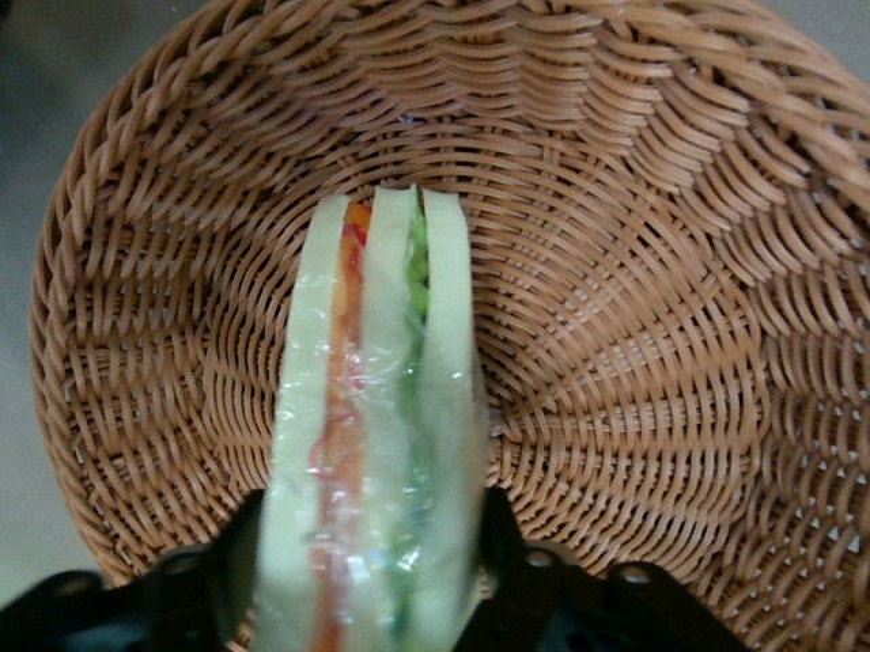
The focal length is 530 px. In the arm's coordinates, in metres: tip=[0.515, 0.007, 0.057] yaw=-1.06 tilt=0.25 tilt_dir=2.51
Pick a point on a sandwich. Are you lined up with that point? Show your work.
Sandwich: at (375, 408)
Where the gripper would land: (399, 501)
Error right in the picture ~ 0.003 m
Error up in the picture ~ 0.043 m
Picture right, in the arm's axes = (cos(yaw), sin(yaw)) = (cos(-1.06), sin(-1.06)) = (0.489, -0.872)
Picture up, in the arm's axes = (-sin(yaw), cos(yaw)) = (0.872, 0.489)
Move = error right * picture right + error up * picture up = 0.003 * (0.489, -0.872) + 0.043 * (0.872, 0.489) = (0.039, 0.018) m
New position = tip + move = (0.515, 0.007) + (0.039, 0.018) = (0.554, 0.025) m
Distance to move = sqrt(0.039**2 + 0.018**2) = 0.043 m
Lined up (within 0.02 m)? 0.043 >= 0.02, so no
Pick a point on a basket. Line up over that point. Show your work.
Basket: at (653, 340)
Where the gripper would land: (399, 501)
Error right in the picture ~ 0.076 m
Error up in the picture ~ 0.044 m
Picture right, in the arm's axes = (cos(yaw), sin(yaw)) = (cos(-1.06), sin(-1.06)) = (0.489, -0.872)
Picture up, in the arm's axes = (-sin(yaw), cos(yaw)) = (0.872, 0.489)
Move = error right * picture right + error up * picture up = 0.076 * (0.489, -0.872) + 0.044 * (0.872, 0.489) = (0.076, -0.045) m
New position = tip + move = (0.515, 0.007) + (0.076, -0.045) = (0.591, -0.038) m
Distance to move = sqrt(0.076**2 + (-0.045)**2) = 0.088 m
Lined up before moving (within 0.02 m)? 0.088 >= 0.02, so no
